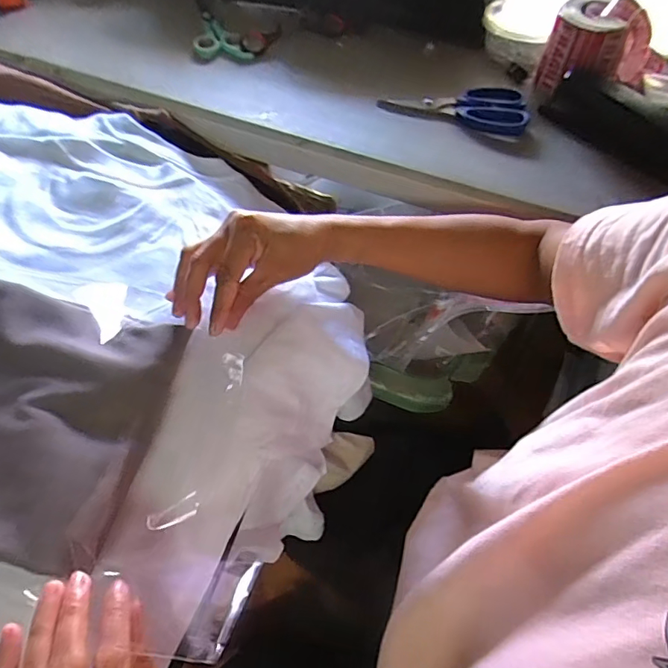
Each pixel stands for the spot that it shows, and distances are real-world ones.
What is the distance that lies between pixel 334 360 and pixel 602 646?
277mm

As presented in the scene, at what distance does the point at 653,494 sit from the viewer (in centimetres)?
18.6

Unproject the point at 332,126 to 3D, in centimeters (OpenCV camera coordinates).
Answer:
(-0.2, -22.8, 52.9)

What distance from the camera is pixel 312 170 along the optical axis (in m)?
0.52

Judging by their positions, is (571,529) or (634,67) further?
(634,67)

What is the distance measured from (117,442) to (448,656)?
10.51 inches

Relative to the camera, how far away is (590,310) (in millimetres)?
304

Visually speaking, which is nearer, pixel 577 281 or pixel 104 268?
pixel 577 281

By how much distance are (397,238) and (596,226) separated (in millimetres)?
148

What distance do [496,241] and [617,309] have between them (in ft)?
0.50

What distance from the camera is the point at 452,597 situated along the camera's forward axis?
0.30m

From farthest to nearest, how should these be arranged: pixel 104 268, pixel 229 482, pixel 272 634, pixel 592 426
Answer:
pixel 272 634
pixel 104 268
pixel 229 482
pixel 592 426

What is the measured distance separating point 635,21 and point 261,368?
1.717 ft

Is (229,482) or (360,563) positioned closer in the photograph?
(229,482)

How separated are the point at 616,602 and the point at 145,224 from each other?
1.467 ft

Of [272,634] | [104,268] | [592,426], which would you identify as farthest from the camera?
[272,634]

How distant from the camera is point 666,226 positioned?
257mm

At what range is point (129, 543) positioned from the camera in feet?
1.05

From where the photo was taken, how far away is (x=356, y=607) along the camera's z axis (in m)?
0.55

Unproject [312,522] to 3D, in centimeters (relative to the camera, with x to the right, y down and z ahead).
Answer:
(-2.2, 19.1, 48.7)

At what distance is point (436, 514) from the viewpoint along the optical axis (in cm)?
42.4

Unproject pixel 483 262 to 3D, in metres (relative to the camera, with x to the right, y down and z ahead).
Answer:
(0.130, -0.062, 0.418)

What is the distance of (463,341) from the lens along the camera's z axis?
1.971 feet
